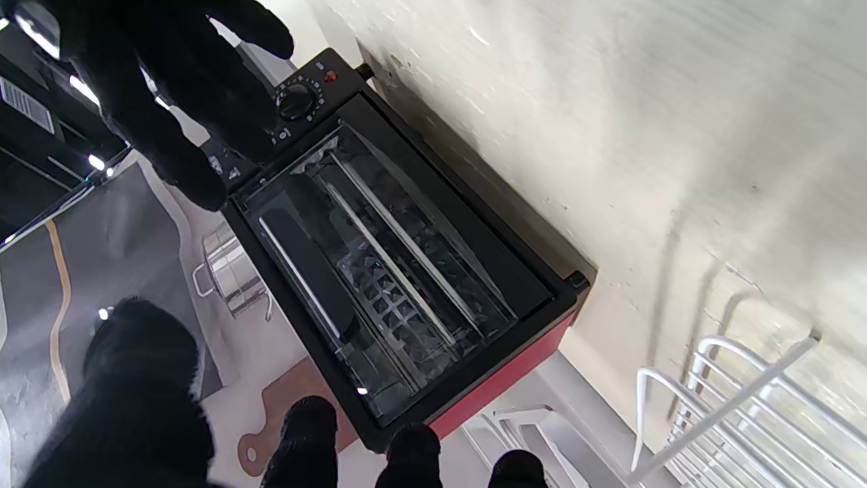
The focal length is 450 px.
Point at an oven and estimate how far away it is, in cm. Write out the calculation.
Position in the image: (424, 301)
Edge pixels: (301, 337), (456, 176)
Span in the image = sqrt((456 - 301)**2 + (337 - 176)**2) = 223 px
Physical span ~ 17.0 cm
Distance from the camera = focal length * physical span / span in the image = 450 * 17.0 / 223 = 34.3 cm
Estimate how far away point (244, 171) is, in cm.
38.9
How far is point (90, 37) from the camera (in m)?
0.180
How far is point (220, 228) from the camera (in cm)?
83.5
